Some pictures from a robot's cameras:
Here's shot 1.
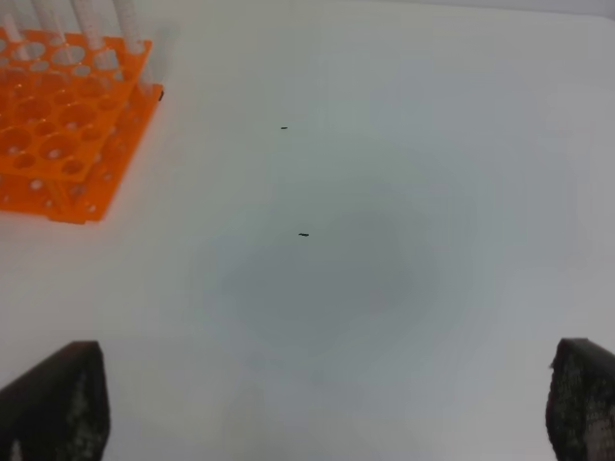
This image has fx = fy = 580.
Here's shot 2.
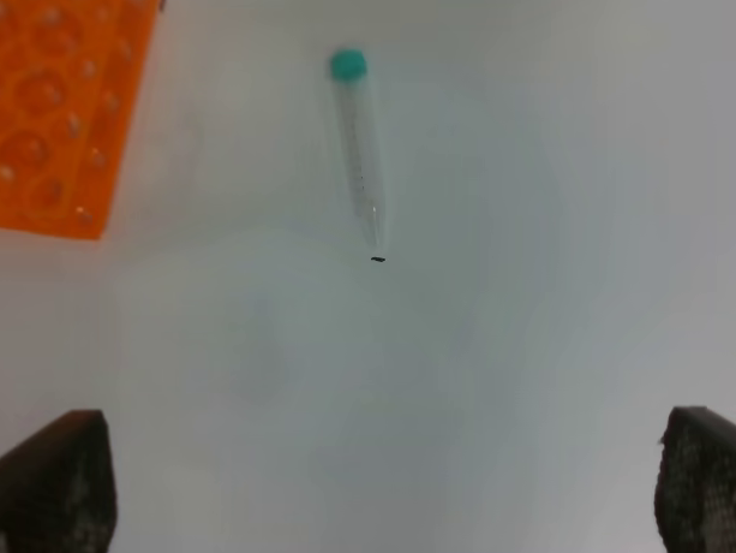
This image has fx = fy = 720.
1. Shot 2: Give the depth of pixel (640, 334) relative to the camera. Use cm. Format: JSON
{"result_cm": 39.8}
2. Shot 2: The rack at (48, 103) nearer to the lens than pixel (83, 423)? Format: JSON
{"result": false}
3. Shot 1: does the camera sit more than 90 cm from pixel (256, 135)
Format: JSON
{"result": false}
